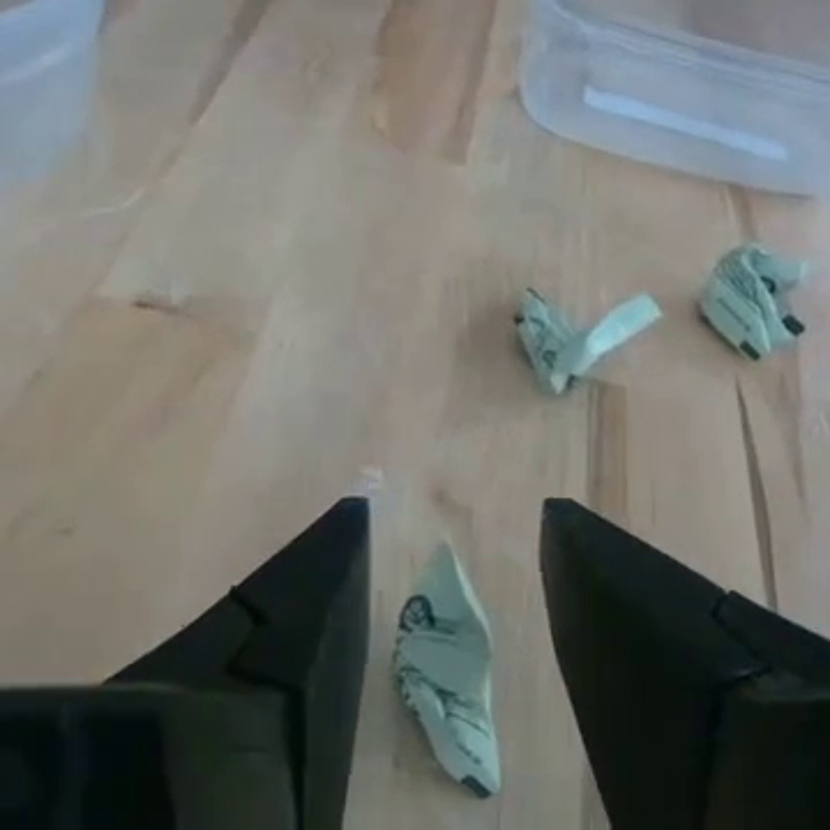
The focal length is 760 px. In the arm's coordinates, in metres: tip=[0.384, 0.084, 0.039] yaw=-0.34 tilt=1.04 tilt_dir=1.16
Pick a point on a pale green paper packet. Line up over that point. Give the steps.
Pale green paper packet: at (443, 642)
Where the gripper would land: (426, 645)
Gap right in the picture ≈ 0.003 m
Gap up in the picture ≈ 0.001 m
Picture right, in the arm's axes = (cos(yaw), sin(yaw)) = (cos(-0.34), sin(-0.34)) = (0.943, -0.333)
Picture up, in the arm's axes = (-sin(yaw), cos(yaw)) = (0.333, 0.943)
Move = gap right × picture right + gap up × picture up = 0.003 × (0.943, -0.333) + 0.001 × (0.333, 0.943) = (0.003, 0.000) m
New position = tip + move = (0.384, 0.084) + (0.003, 0.000) = (0.387, 0.084) m
Length of the move = √(0.003² + 0.000²) = 0.003 m
Already lined up (within 0.02 m)? 0.003 < 0.02, so yes
